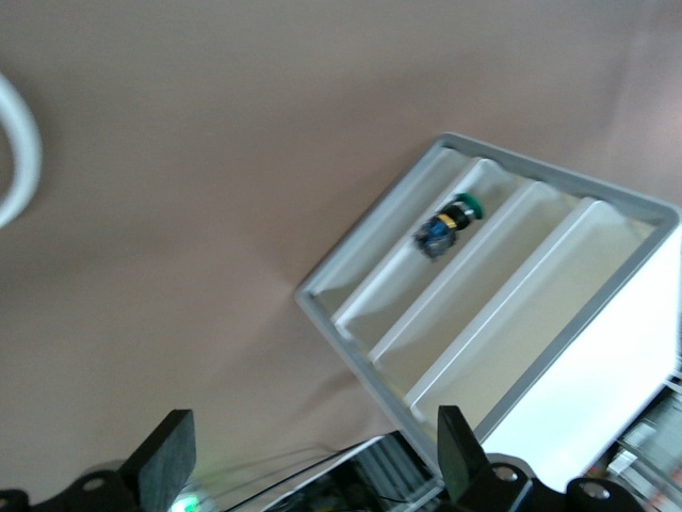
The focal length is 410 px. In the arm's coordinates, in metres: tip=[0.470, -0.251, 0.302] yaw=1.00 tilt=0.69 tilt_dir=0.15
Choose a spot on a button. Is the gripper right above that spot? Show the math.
Button: at (451, 223)
Spot straight below the gripper: (175, 170)
Offset right in the picture: about 0.250 m
Offset up in the picture: about -0.073 m
Picture right, in the arm's axes = (cos(yaw), sin(yaw)) = (cos(1.00), sin(1.00)) = (0.540, 0.841)
Picture up, in the arm's axes = (-sin(yaw), cos(yaw)) = (-0.841, 0.540)
Move = offset right * picture right + offset up * picture up = 0.250 * (0.540, 0.841) + (-0.073) * (-0.841, 0.540) = (0.196, 0.171) m
New position = tip + move = (0.470, -0.251) + (0.196, 0.171) = (0.666, -0.080) m
Distance to move = sqrt(0.196^2 + 0.171^2) = 0.260 m
Lined up (within 0.02 m)? 0.260 >= 0.02, so no
